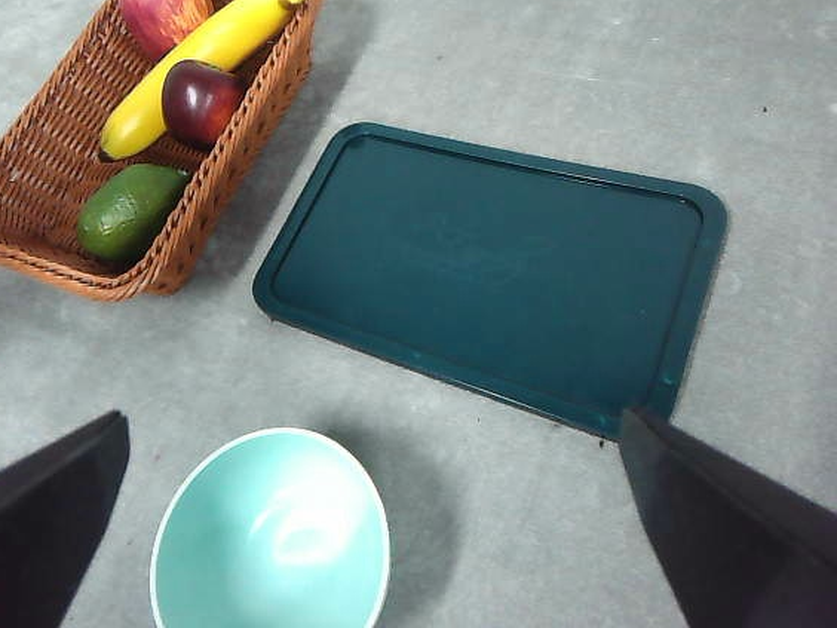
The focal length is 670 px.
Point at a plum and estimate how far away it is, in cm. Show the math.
Position in the image: (201, 100)
Edges: (181, 139), (212, 69)
Apparent size = sqrt((212 - 181)^2 + (139 - 69)^2) = 77 px
Physical size: about 5.5 cm
Distance from the camera = focal length * physical size / apparent size = 670 * 5.5 / 77 = 47.9 cm
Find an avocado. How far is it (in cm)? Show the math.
Position in the image: (128, 210)
Edges: (97, 257), (153, 165)
Apparent size = sqrt((153 - 97)^2 + (257 - 165)^2) = 108 px
Physical size: about 7.4 cm
Distance from the camera = focal length * physical size / apparent size = 670 * 7.4 / 108 = 45.9 cm
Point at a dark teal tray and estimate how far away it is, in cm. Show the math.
Position in the image: (488, 273)
Edges: (295, 204), (698, 327)
Apparent size = sqrt((698 - 295)^2 + (327 - 204)^2) = 421 px
Physical size: about 26.8 cm
Distance from the camera = focal length * physical size / apparent size = 670 * 26.8 / 421 = 42.7 cm
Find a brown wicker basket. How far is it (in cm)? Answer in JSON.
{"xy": [14, 205], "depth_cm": 50.6}
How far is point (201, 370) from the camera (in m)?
0.44
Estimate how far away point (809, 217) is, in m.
0.38
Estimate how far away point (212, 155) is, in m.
0.44
